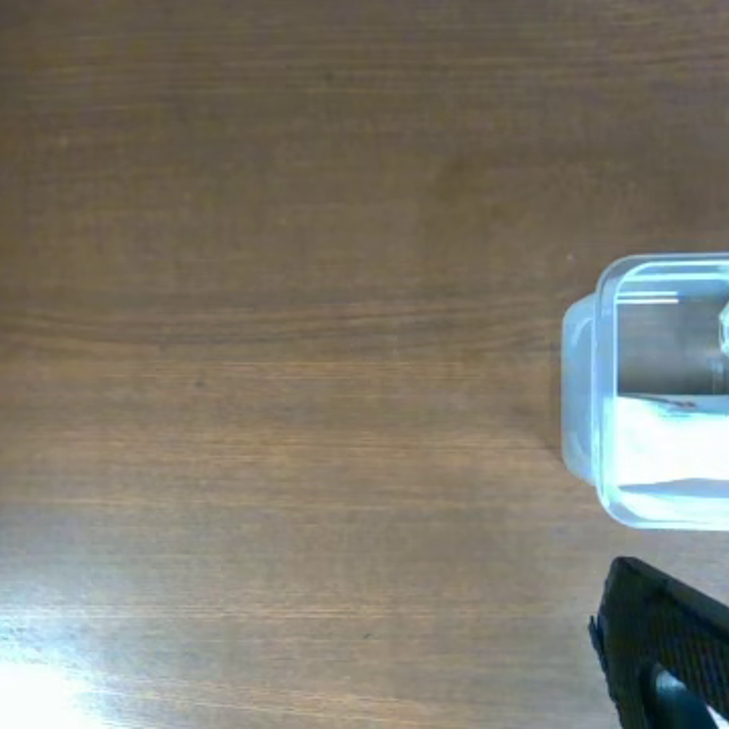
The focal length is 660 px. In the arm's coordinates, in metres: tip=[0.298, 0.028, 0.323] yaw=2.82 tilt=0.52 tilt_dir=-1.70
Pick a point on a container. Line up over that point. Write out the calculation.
Container: at (642, 331)
Spot straight below the gripper: (342, 445)
Offset right in the image: about 0.188 m
Offset up in the image: about 0.075 m
Image right, in the arm's axes = (cos(yaw), sin(yaw)) = (cos(2.82), sin(2.82)) = (-0.949, 0.316)
Image up, in the arm's axes = (-sin(yaw), cos(yaw)) = (-0.316, -0.949)
Move = offset right * image right + offset up * image up = 0.188 * (-0.949, 0.316) + 0.075 * (-0.316, -0.949) = (-0.202, -0.012) m
New position = tip + move = (0.298, 0.028) + (-0.202, -0.012) = (0.096, 0.016) m
Length of the move = sqrt((-0.202)^2 + (-0.012)^2) = 0.202 m
Lined up to begin with (within 0.02 m)? 0.202 >= 0.02, so no
